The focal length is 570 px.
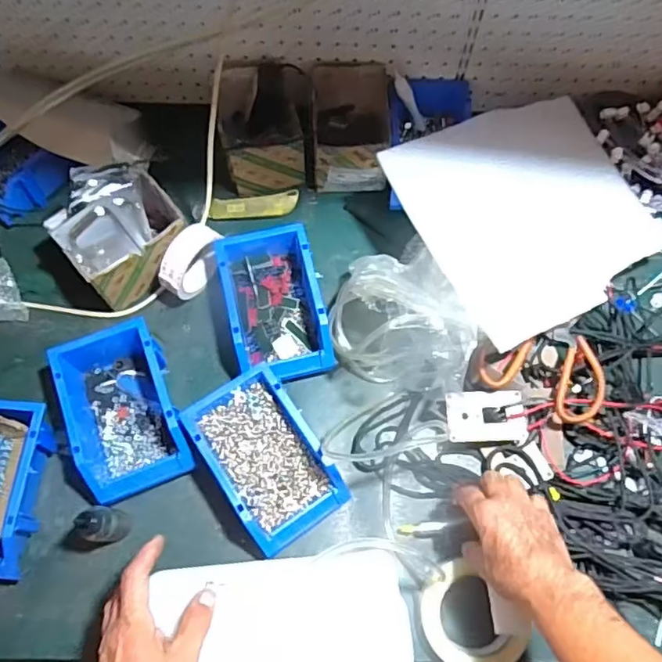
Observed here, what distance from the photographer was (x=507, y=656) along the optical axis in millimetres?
598

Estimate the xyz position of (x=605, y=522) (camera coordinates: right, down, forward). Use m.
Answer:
(0.310, 0.216, 0.639)

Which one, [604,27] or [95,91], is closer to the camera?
[604,27]

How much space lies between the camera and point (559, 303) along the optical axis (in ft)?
2.171

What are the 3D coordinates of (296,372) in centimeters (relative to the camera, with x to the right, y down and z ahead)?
(-4.2, 5.1, 69.6)

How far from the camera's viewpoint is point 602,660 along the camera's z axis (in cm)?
40.4

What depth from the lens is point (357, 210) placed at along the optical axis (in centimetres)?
82.1

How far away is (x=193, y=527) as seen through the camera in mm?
708

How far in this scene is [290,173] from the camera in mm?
797

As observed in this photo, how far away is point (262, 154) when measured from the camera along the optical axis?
2.474ft

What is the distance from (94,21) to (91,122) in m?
0.137

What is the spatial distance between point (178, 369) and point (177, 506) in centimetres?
17.0

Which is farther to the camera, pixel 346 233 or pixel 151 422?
pixel 346 233

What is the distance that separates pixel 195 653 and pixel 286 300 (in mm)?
404

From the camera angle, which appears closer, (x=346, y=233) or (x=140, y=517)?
(x=140, y=517)

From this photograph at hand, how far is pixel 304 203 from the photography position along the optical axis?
819mm

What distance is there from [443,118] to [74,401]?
643mm

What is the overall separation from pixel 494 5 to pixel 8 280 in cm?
70.8

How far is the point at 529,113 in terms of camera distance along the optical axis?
0.751 m

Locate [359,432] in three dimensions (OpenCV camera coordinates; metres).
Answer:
(0.035, 0.126, 0.703)

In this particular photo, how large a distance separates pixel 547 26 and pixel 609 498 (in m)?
0.592
